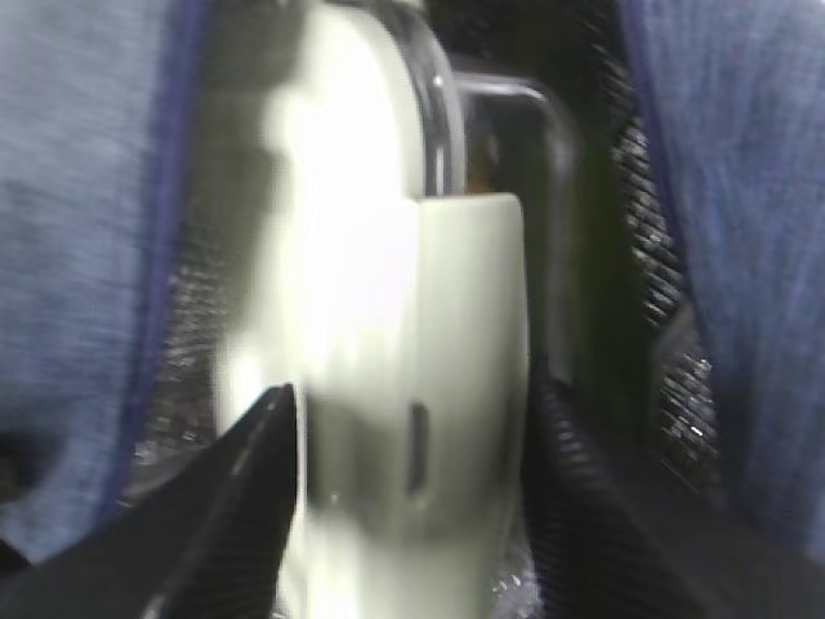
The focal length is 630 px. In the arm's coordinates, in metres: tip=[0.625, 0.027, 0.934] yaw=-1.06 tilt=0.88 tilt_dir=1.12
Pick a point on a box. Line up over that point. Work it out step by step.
Box: at (374, 298)
Spot straight below the gripper: (409, 418)
Error right in the image ≈ 0.009 m, ignoring height (the point only appears left of the landing spot because of the viewpoint)
Error up in the image ≈ 0.018 m
Image right, in the arm's axes = (cos(yaw), sin(yaw)) = (cos(-1.06), sin(-1.06)) = (0.489, -0.872)
Image up, in the arm's axes = (-sin(yaw), cos(yaw)) = (0.872, 0.489)
Move = error right · image right + error up · image up = 0.009 · (0.489, -0.872) + 0.018 · (0.872, 0.489) = (0.020, 0.001) m
New position = tip + move = (0.625, 0.027) + (0.020, 0.001) = (0.645, 0.028) m
Distance to move = √(0.020² + 0.001²) = 0.02002 m
Lined up already (within 0.02 m)? 0.02002 ≥ 0.02, so no
